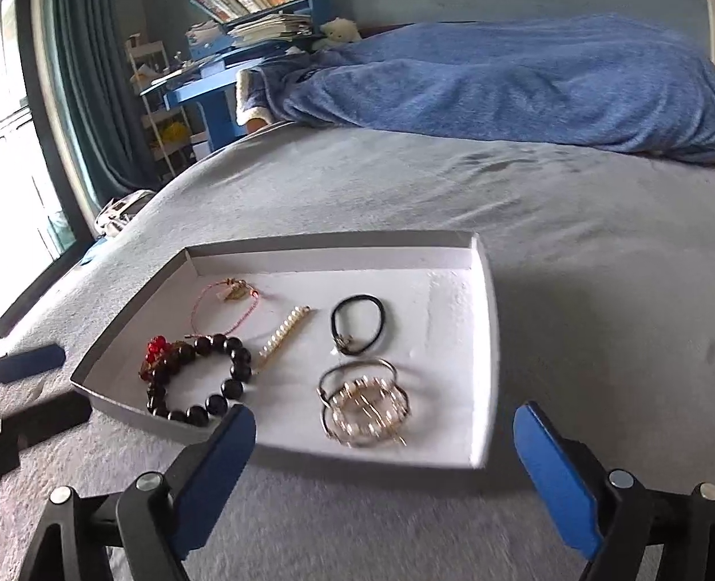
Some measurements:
How far from the camera would you say the red charm at (156, 347) is (centimeters)? Just the number.
Answer: 24.1
Say which is more distant from the camera: the grey bed cover at (585, 259) or the white tray at (485, 340).
Answer: grey bed cover
Camera distance of the spot at (630, 123) (centimeters)? Just the number.
Answer: 52.7
How much distance separates the camera from the spot at (297, 191) (centimeters)? Just the number.
Answer: 51.2
The pearl clip at (283, 335) is how far from the camera (centimeters)? Just the number.
Answer: 25.3
I want to know how far the spot at (538, 466) is from the camera. I need it in centimeters. Just the number.
Answer: 8.2
How far does the spot at (156, 306) lie from the point of view of this shot (centimeters)? Just the number.
Answer: 30.0
